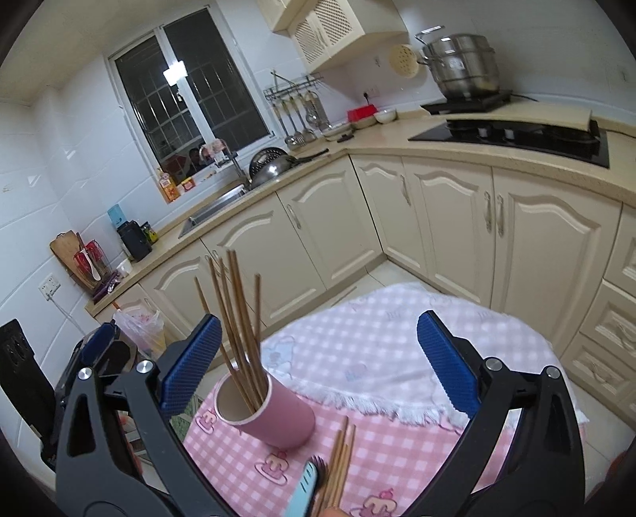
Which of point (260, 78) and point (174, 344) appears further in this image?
point (260, 78)

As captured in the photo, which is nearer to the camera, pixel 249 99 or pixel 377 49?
pixel 377 49

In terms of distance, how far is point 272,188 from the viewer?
3.703 ft

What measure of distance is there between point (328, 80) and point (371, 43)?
22.06 inches

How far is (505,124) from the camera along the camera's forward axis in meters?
0.499

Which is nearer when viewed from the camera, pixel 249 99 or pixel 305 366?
pixel 305 366

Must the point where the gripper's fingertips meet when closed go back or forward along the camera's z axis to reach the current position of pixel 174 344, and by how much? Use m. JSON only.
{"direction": "back", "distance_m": 0.049}

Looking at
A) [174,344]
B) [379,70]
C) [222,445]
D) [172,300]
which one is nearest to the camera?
[174,344]

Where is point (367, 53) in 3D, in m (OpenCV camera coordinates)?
(0.316, -1.282, 1.250)

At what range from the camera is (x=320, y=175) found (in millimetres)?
1202

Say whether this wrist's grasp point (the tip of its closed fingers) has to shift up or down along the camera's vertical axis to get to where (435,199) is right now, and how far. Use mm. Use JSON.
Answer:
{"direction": "up", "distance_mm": 207}

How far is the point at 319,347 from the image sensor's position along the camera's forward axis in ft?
1.206

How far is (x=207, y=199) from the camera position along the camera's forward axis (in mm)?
1537

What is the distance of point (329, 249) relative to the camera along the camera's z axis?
4.483ft

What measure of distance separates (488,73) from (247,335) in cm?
99.6

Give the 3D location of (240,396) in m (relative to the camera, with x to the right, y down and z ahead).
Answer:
(-0.098, 0.186, 0.250)

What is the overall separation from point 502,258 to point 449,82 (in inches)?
25.25

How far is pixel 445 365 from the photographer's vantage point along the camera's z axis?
80 mm

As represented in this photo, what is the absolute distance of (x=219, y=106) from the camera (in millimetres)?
1422

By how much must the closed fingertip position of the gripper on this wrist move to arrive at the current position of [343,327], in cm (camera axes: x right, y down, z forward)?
(3.6, 9.8, 25.5)

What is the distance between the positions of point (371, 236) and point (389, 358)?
3.922ft

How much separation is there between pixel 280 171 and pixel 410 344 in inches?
44.19

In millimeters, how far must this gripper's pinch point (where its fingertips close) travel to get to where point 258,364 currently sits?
150

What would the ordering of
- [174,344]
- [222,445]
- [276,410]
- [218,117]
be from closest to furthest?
1. [174,344]
2. [276,410]
3. [222,445]
4. [218,117]

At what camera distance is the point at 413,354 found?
289 mm

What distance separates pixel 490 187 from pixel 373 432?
0.671m

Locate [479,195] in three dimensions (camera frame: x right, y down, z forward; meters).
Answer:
(0.486, -0.150, 0.623)
